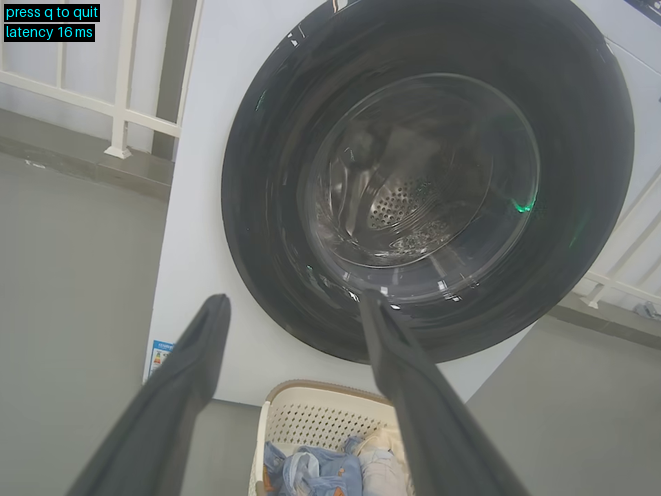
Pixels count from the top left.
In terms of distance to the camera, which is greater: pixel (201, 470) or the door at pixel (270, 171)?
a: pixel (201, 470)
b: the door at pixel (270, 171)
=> a
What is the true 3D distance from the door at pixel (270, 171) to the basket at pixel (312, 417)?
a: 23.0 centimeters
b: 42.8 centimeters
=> b
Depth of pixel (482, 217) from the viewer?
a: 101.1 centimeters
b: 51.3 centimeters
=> b
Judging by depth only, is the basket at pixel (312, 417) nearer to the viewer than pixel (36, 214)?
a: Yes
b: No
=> a
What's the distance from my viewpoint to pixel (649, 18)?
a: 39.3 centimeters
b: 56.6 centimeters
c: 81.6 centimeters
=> a
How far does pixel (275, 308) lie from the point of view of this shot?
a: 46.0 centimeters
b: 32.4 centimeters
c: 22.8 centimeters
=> a
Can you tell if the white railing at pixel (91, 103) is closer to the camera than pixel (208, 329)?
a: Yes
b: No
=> b
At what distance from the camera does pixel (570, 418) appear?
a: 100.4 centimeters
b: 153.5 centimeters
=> a
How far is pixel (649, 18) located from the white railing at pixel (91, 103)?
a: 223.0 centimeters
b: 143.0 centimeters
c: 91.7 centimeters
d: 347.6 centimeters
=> b
